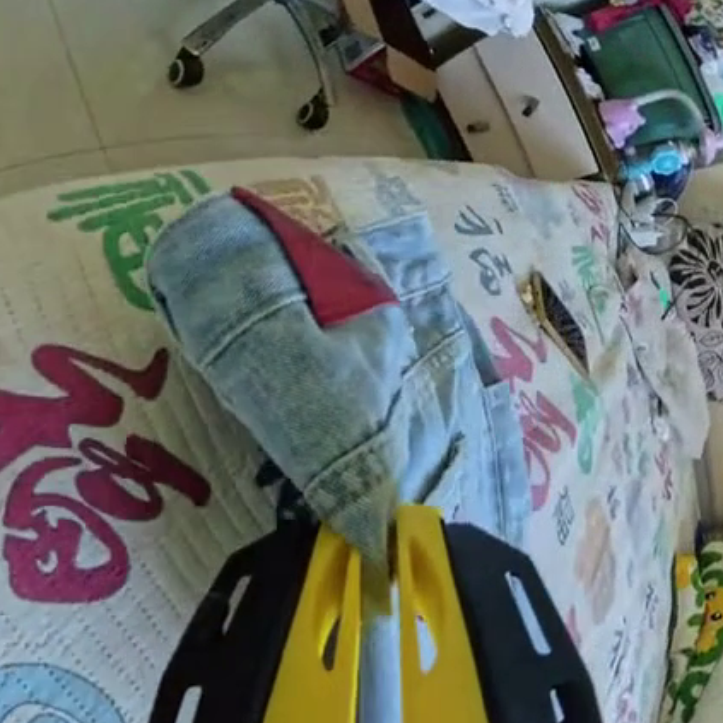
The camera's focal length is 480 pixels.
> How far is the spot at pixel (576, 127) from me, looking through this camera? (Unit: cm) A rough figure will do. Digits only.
130
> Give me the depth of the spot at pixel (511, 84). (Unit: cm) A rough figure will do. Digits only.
135
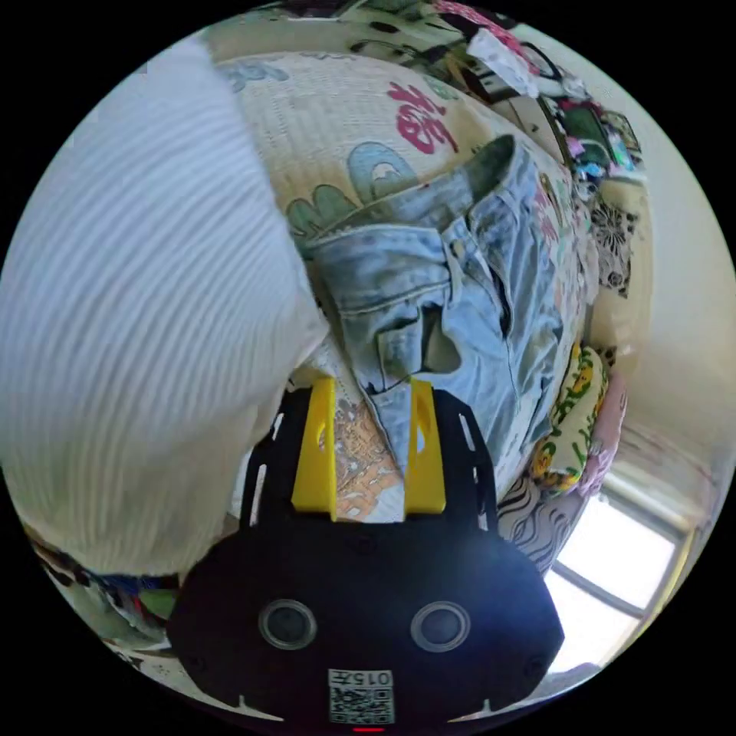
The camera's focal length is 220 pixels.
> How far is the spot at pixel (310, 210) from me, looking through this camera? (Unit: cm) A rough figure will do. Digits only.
13
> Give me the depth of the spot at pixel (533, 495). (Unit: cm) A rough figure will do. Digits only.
104
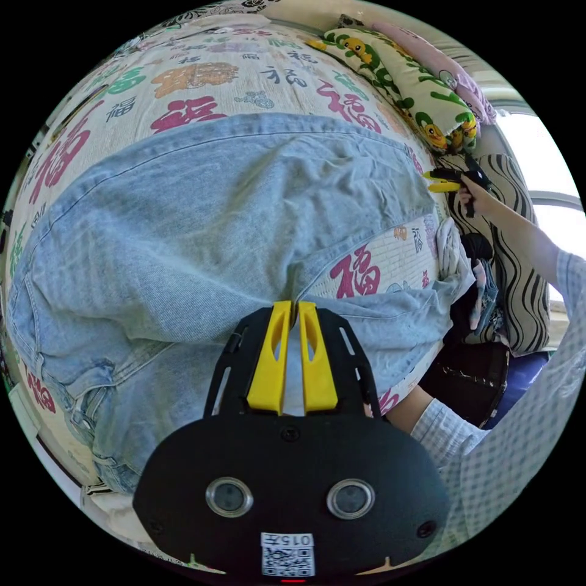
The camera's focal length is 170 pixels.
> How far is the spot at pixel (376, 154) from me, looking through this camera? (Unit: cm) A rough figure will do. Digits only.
29
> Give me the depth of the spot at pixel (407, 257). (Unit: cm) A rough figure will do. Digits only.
36
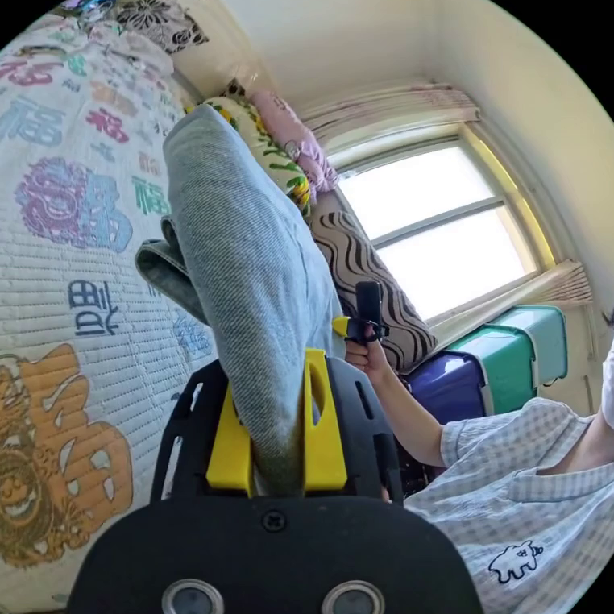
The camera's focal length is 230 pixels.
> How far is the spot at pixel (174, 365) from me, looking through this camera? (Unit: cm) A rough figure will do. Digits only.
28
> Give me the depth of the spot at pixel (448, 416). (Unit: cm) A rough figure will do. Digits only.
84
